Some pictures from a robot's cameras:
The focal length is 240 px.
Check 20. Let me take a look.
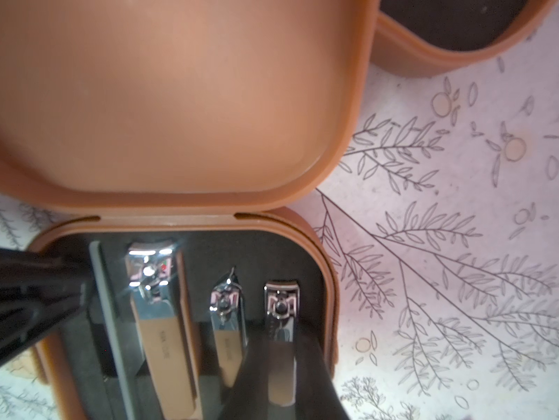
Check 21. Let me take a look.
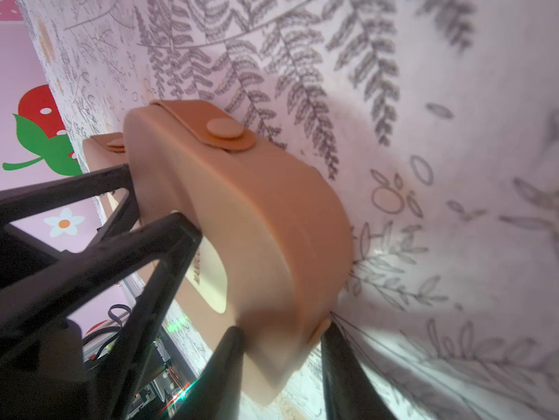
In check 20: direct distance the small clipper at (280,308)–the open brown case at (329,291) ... 0.8 inches
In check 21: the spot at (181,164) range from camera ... 3.2 inches
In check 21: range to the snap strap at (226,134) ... 3.1 inches
